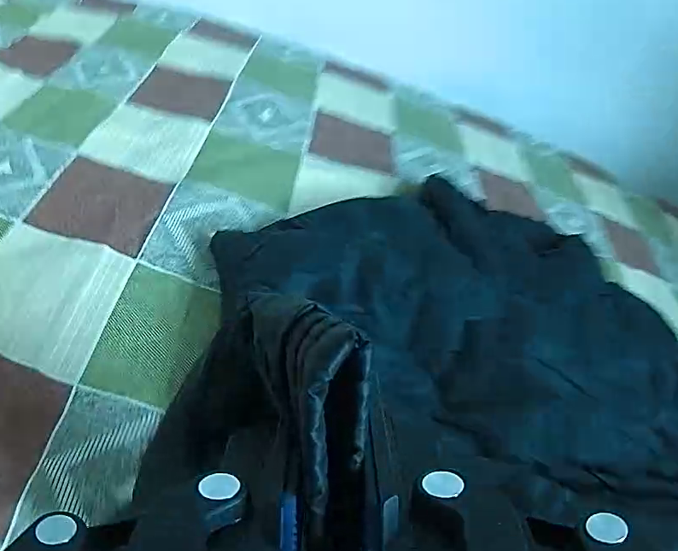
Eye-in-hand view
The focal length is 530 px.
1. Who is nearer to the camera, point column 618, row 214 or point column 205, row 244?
point column 205, row 244
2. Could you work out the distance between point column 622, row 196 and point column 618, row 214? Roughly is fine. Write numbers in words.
nine centimetres
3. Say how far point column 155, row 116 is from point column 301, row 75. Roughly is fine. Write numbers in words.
twenty-five centimetres
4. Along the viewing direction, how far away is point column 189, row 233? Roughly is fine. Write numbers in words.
thirty-nine centimetres
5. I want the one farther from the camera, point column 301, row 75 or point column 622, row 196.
point column 622, row 196
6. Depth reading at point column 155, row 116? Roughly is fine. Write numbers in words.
forty-nine centimetres
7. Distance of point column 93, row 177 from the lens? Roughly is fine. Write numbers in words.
thirty-nine centimetres
